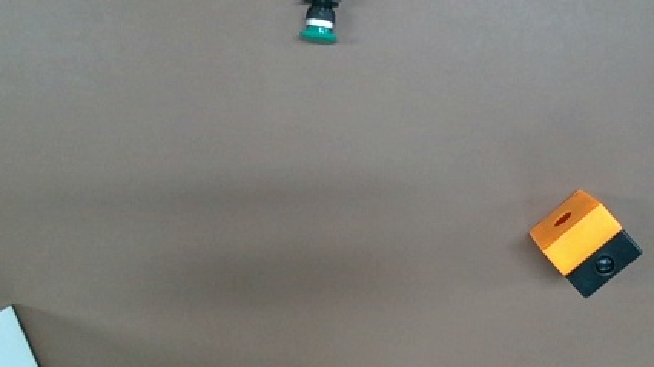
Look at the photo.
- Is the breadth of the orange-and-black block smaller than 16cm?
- Yes.
